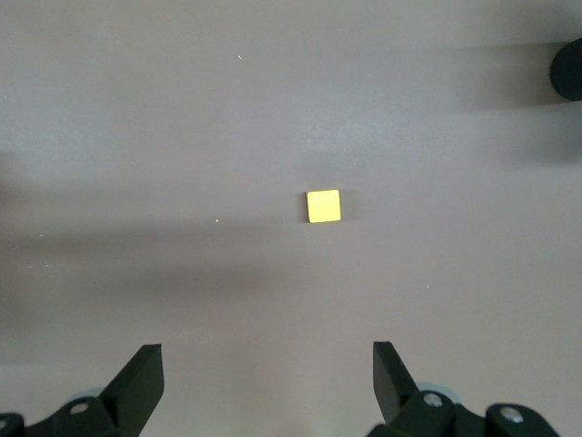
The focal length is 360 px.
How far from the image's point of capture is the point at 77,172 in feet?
2.00

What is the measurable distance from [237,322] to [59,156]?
42.1 centimetres

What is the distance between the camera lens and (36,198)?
2.024ft

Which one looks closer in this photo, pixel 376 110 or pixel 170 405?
pixel 376 110

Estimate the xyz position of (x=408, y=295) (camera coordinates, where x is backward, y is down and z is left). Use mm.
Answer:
(-641, 139, -211)

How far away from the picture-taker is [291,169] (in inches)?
24.03

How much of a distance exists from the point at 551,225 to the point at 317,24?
52.9 centimetres

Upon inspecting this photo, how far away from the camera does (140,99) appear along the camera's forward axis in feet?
1.95

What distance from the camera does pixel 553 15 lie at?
0.57 meters

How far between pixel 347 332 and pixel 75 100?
618 millimetres

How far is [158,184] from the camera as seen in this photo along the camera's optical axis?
614 millimetres

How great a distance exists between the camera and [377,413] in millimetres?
674

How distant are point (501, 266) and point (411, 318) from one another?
0.18m

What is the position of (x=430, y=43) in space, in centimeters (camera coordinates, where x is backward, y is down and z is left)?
(-58.1, -28.7, -22.9)

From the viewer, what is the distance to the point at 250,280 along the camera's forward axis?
637 mm

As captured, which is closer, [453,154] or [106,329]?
[453,154]

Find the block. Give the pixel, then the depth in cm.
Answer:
[324,205], 57.5 cm

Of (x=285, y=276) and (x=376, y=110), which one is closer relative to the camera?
(x=376, y=110)
